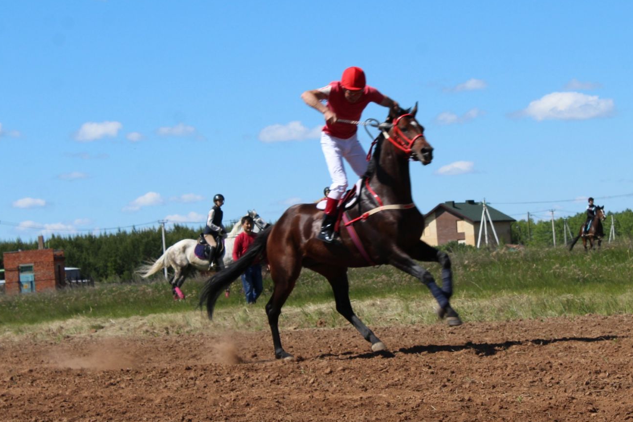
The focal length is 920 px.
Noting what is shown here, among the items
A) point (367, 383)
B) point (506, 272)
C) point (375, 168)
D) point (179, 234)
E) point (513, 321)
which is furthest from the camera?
point (179, 234)

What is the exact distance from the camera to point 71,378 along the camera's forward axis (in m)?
9.86

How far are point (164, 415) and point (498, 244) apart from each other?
3077 centimetres

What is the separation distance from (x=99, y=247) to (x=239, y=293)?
4916cm

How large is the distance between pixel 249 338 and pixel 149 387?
14.7 feet

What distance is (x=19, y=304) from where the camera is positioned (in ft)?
83.0

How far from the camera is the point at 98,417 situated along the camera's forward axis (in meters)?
7.64

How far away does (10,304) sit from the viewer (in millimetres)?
25590

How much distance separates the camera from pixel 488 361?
862 cm

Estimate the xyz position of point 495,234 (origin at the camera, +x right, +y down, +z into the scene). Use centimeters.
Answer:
(992, 131, 5066)

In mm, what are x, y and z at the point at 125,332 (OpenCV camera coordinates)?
(-3360, 2134, 16564)

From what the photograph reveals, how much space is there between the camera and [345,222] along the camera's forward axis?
9.82m

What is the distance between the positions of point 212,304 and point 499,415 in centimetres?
553

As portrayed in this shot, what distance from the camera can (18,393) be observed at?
9008 mm

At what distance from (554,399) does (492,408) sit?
50 cm

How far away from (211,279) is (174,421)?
14.0 feet

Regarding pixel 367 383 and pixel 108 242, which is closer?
pixel 367 383

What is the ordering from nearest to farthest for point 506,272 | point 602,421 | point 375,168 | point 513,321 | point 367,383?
1. point 602,421
2. point 367,383
3. point 375,168
4. point 513,321
5. point 506,272

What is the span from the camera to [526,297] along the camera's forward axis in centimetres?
1553

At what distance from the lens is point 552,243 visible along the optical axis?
59431 mm

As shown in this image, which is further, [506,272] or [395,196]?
[506,272]

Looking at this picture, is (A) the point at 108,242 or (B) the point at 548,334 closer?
(B) the point at 548,334

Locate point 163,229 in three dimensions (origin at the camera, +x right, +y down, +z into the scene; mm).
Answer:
(-6437, 781, 39360)
